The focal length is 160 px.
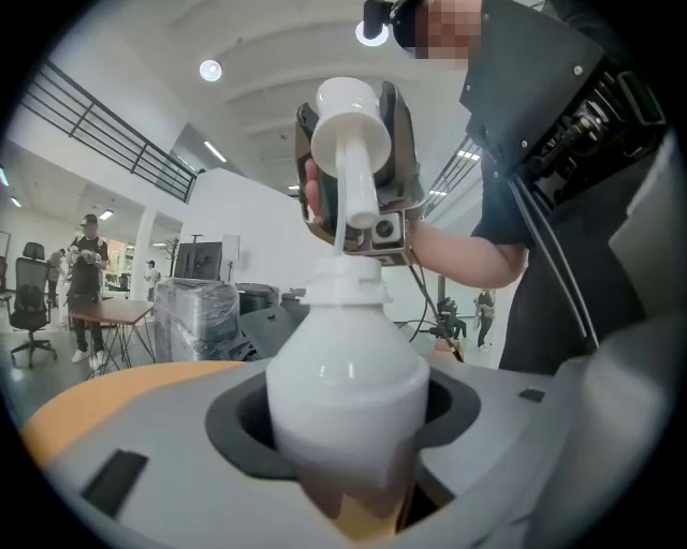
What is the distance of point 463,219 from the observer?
125.18 inches

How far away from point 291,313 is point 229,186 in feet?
13.538

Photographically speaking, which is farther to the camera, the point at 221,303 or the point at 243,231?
the point at 243,231

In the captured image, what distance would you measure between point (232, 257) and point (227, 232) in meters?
1.113

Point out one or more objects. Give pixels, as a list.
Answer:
- thin tube (341, 226)
- white spray bottle (346, 374)

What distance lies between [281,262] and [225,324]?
2.019 meters

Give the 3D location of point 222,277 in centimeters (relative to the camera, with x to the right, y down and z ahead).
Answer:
(-252.7, 14.0, 295.7)

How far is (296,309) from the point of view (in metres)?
2.039

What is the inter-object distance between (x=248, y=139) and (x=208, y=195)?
4203 mm

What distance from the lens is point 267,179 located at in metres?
7.844

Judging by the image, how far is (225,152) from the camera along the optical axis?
15.784ft

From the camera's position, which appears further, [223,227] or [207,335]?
[223,227]

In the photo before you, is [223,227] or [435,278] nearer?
[223,227]

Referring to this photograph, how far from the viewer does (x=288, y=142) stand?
586.4 centimetres

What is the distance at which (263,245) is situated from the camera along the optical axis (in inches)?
132.37

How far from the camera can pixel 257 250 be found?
336.2 cm

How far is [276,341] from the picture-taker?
3.856ft

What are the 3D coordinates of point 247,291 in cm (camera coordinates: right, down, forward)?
(-138.3, 30.0, 214.5)
